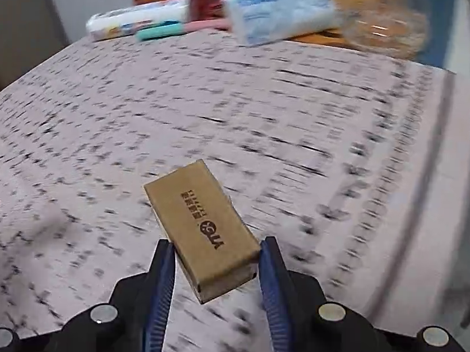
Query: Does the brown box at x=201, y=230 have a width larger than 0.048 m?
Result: nope
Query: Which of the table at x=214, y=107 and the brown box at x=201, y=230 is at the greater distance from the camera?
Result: table
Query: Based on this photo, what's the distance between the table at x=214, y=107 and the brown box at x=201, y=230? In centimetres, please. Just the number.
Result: 24.5
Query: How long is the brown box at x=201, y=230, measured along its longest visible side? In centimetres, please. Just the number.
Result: 5.2
